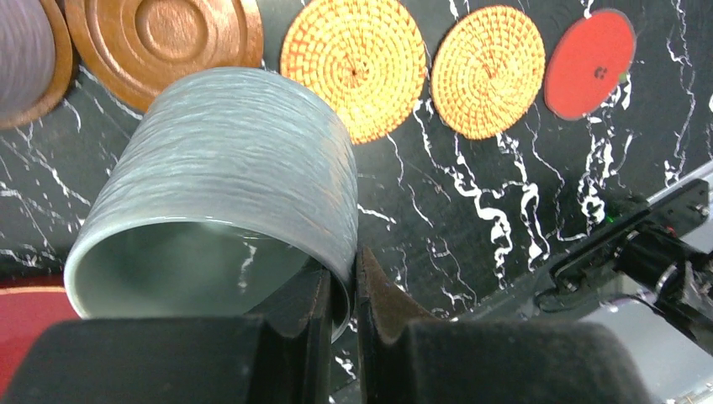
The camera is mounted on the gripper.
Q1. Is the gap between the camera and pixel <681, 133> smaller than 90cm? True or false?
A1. True

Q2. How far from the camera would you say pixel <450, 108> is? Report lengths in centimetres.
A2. About 29.1cm

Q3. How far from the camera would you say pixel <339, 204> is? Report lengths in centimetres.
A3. About 12.6cm

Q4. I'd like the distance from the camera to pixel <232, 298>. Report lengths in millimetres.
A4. About 161mm

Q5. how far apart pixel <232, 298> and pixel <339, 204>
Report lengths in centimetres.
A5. About 7.3cm

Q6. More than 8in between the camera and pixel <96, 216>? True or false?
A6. False

